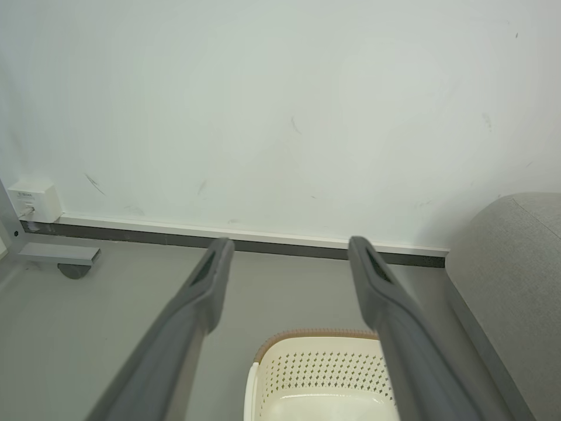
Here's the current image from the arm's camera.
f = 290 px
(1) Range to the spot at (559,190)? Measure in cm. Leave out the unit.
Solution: 71.9
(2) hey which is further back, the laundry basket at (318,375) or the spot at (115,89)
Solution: spot at (115,89)
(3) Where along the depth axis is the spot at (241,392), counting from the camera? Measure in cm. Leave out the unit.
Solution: 50.2
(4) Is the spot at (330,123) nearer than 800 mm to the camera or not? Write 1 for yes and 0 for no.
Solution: 1
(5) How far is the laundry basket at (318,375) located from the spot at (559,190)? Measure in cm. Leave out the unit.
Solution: 78.7
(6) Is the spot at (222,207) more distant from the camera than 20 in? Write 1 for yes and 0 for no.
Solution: 1
